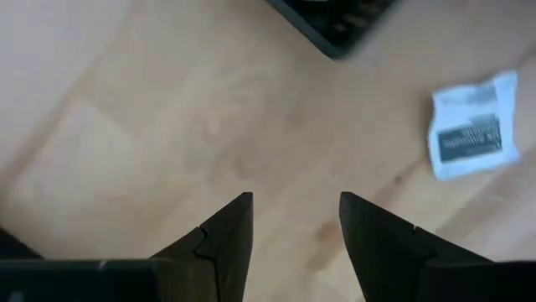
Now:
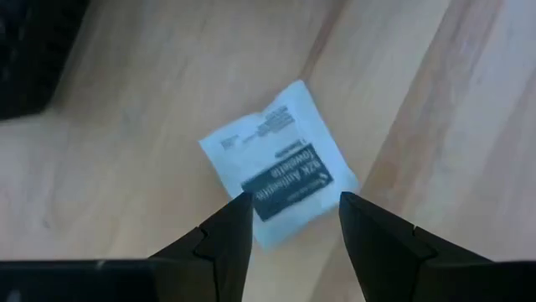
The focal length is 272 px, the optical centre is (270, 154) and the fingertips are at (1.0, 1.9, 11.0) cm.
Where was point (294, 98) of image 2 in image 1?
[504, 84]
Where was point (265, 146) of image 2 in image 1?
[466, 111]
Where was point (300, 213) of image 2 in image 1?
[471, 165]
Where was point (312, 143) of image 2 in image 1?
[499, 120]
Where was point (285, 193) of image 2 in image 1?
[467, 147]
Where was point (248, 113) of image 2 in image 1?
[468, 83]
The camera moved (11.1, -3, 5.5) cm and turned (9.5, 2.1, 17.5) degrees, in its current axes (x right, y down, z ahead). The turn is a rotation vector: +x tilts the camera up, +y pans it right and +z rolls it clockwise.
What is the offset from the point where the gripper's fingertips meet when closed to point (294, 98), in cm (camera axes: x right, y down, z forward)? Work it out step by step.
In image 1: (504, 84)
Lens distortion: small
With the camera's turn undone = (504, 84) rotated by (-9.5, -2.1, -17.5) degrees = (454, 71)
Parallax in x = 454 - 294 = 160 px
Pixels from centre = 454 - 270 = 184 px
Depth = (focal length · move right - pixels from centre · move ahead) / parallax = (272 · 11.1 - 184 · 5.5) / 160 = (3019.2 - 1012) / 160 = 2007.2 / 160 = 12.5 cm
Right of the camera = (x - centre x) · depth / focal length = (294 - 270) · 12.5 / 272 = 1.1 cm
Down from the camera = (y - centre y) · depth / focal length = (98 - 154) · 12.5 / 272 = -2.6 cm
From the fingertips = (right, down, depth) - fingertips = (1.1, -2.6, 12.5) - (1.0, 1.9, 11.0) = (0.1, -4.5, 1.5) cm
Is that point where the fingertips would close? no
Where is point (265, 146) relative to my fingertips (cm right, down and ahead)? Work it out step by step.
In image 1: (466, 111)
Lens distortion: small
With the camera's turn undone = (466, 111) rotated by (-9.5, -2.1, -17.5) degrees = (432, 104)
Parallax in x = 432 - 265 = 167 px
Pixels from centre = 432 - 270 = 162 px
Depth = (focal length · move right - pixels from centre · move ahead) / parallax = (272 · 11.1 - 162 · 5.5) / 167 = (3019.2 - 891) / 167 = 2128.2 / 167 = 12.7 cm
Right of the camera = (x - centre x) · depth / focal length = (265 - 270) · 12.7 / 272 = -0.2 cm
Down from the camera = (y - centre y) · depth / focal length = (146 - 154) · 12.7 / 272 = -0.4 cm
From the fingertips = (right, down, depth) - fingertips = (-0.2, -0.4, 12.7) - (1.0, 1.9, 11.0) = (-1.2, -2.3, 1.7) cm
Is that point where the fingertips would close? no
